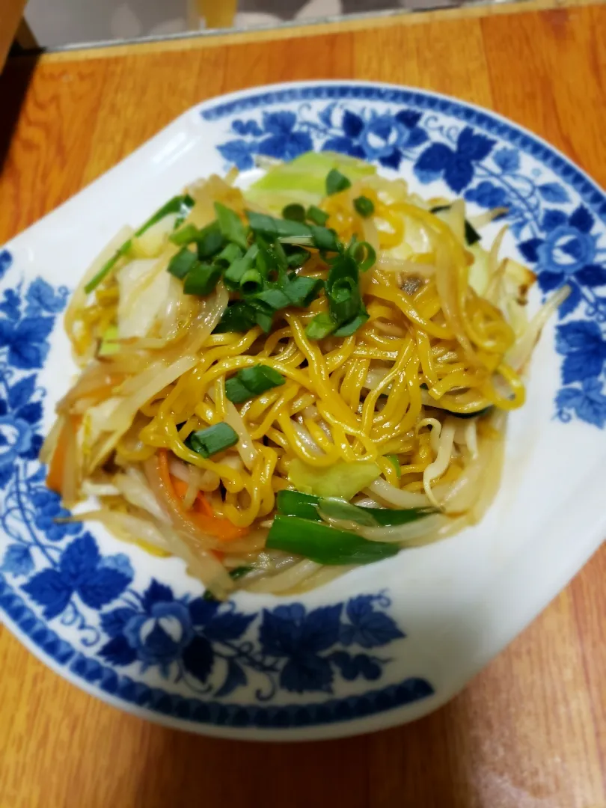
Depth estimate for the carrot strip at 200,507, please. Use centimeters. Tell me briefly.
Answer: Close to 26.8 centimeters.
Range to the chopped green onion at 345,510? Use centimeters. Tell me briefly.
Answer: It's about 25.5 centimeters away.
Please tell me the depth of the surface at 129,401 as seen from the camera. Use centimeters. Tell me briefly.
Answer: Depth: 26.2 centimeters.
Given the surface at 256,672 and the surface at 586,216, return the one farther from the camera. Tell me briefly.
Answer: I think the surface at 586,216.
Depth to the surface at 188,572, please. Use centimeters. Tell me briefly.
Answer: Close to 26.1 centimeters.
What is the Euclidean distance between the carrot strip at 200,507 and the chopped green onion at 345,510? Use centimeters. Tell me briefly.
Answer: I get 4.9 centimeters.
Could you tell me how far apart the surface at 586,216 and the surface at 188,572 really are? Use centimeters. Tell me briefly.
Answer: Estimated: 18.2 centimeters.
